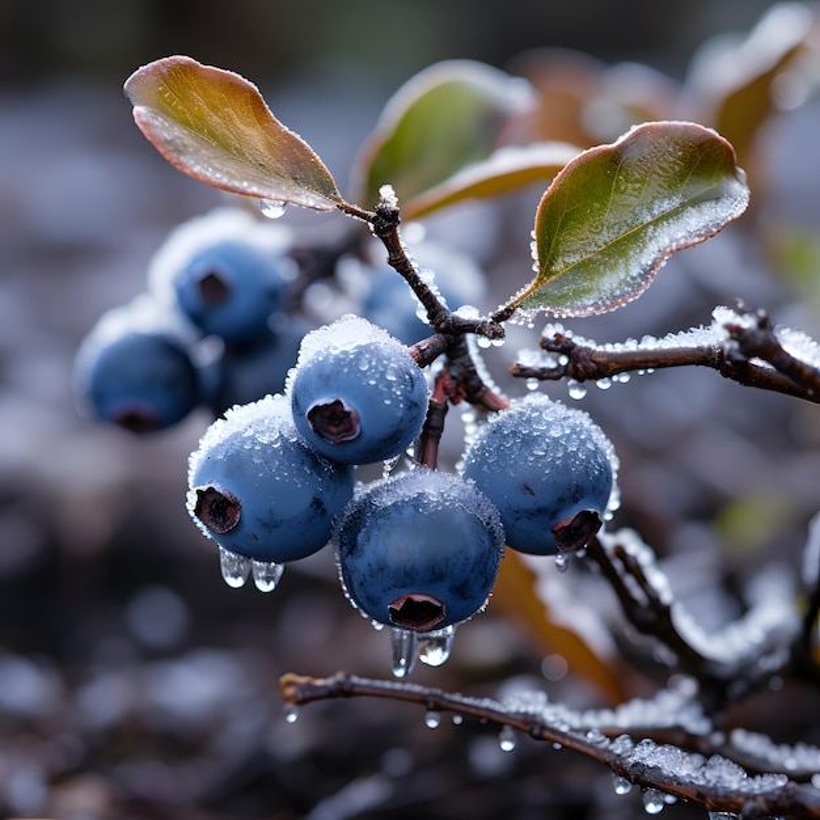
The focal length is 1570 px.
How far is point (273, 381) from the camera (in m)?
0.16
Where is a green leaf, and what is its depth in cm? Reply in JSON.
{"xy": [629, 216], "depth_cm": 12.5}
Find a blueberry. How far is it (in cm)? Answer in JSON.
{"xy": [419, 550], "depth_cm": 11.7}
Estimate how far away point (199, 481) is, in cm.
12.2
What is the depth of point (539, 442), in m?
0.12
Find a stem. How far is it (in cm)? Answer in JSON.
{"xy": [419, 286], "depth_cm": 12.0}
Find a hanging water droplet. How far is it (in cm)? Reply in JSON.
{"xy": [402, 651], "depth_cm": 13.5}
